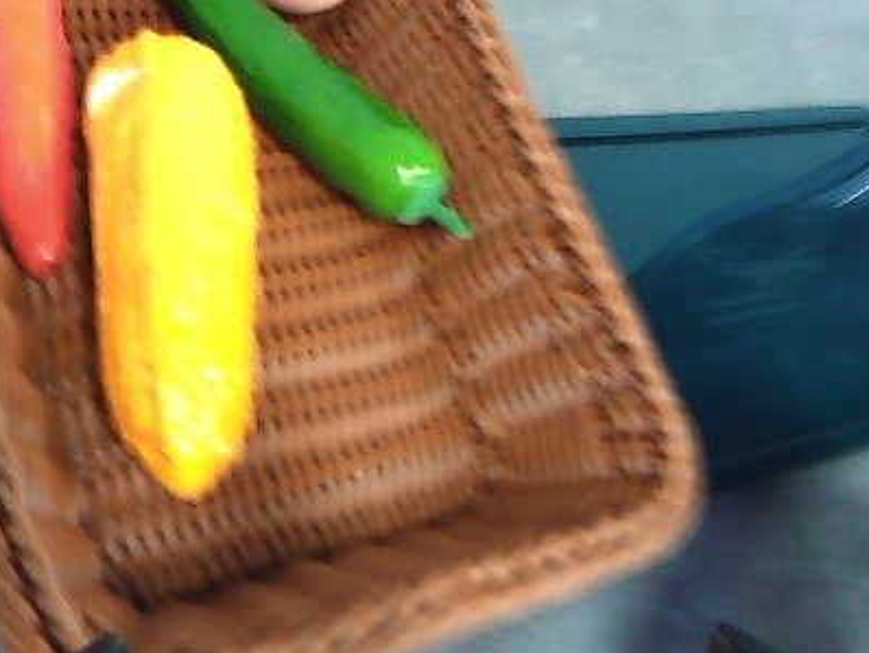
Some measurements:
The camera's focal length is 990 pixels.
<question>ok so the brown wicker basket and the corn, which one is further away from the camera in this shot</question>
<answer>the brown wicker basket</answer>
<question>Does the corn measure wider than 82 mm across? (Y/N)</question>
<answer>N</answer>
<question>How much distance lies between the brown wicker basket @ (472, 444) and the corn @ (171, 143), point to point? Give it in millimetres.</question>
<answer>134 mm</answer>
